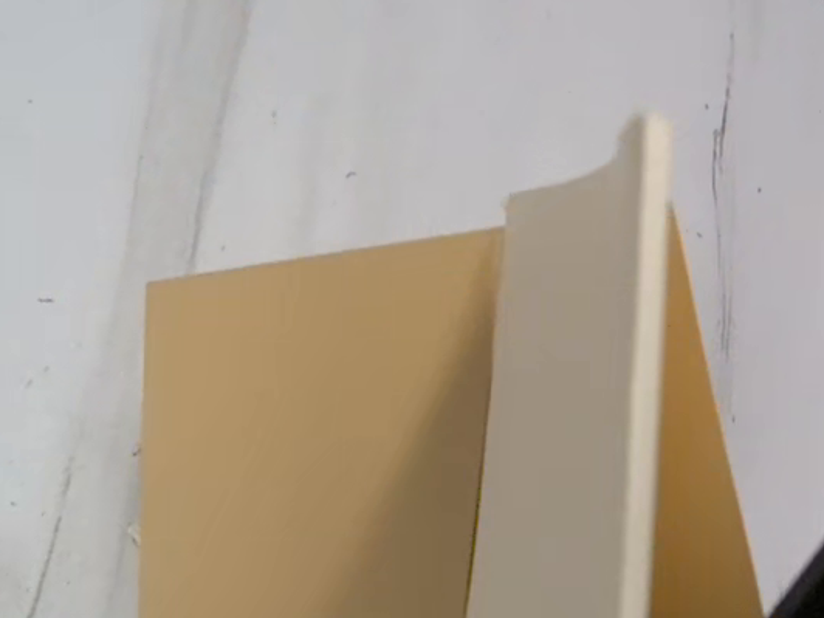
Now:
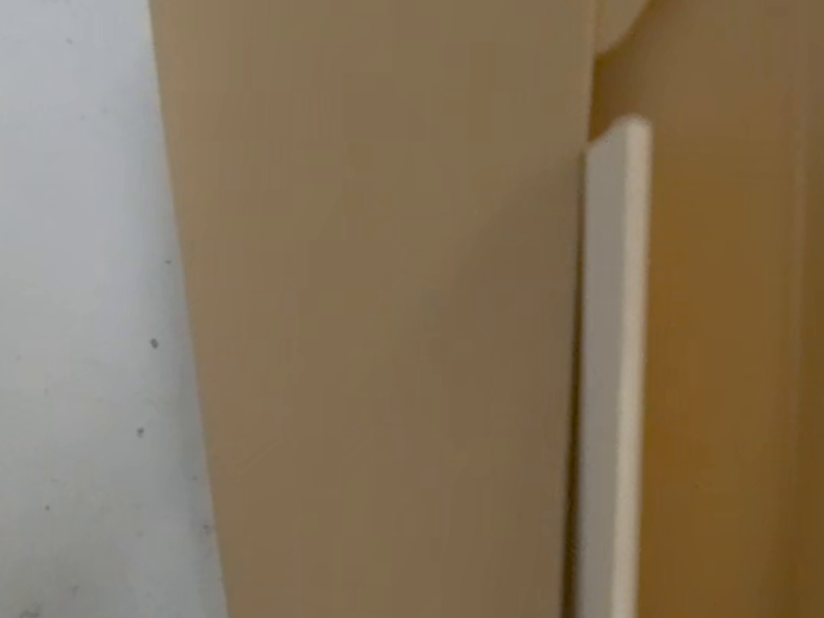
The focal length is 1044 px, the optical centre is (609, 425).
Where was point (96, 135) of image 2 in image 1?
out of view
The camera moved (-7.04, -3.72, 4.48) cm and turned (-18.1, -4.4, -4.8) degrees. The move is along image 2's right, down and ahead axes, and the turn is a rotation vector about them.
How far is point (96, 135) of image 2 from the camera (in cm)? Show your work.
Match in image 1: out of view, so can't triangulate
Depth ≈ 15.7 cm
